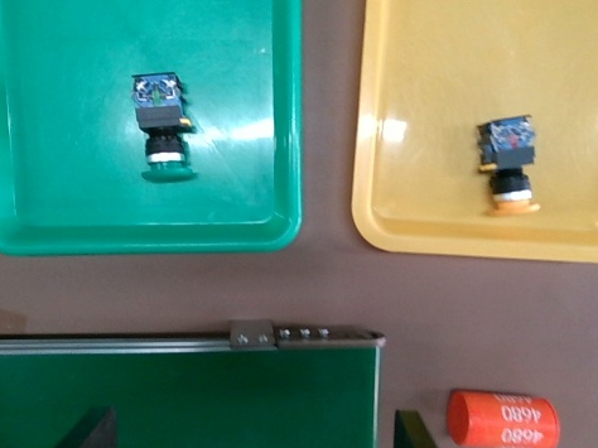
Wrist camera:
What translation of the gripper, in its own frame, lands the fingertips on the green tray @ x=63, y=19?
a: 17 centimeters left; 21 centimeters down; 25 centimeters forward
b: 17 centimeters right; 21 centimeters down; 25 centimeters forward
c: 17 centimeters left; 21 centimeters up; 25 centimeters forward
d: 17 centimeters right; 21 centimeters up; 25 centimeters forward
c: 17 centimeters left; 21 centimeters up; 25 centimeters forward
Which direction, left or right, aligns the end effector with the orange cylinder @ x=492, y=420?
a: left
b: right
b: right
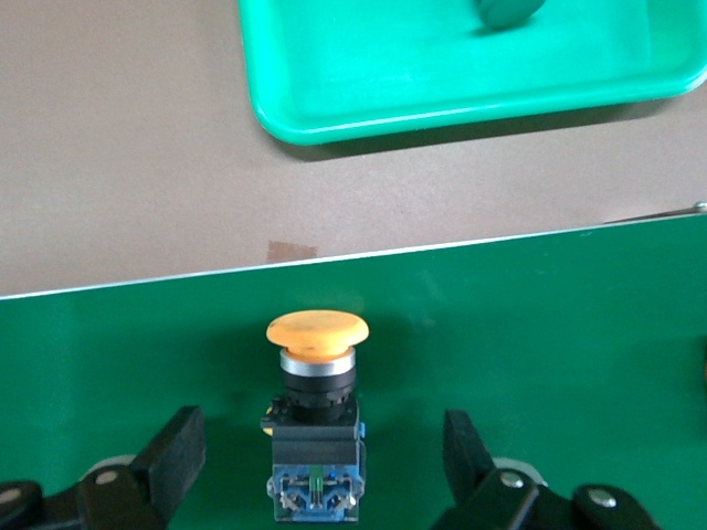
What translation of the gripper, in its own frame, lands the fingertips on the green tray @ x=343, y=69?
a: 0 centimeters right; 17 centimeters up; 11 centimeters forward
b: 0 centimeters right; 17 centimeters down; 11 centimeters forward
a: 0 centimeters right; 17 centimeters up; 11 centimeters forward
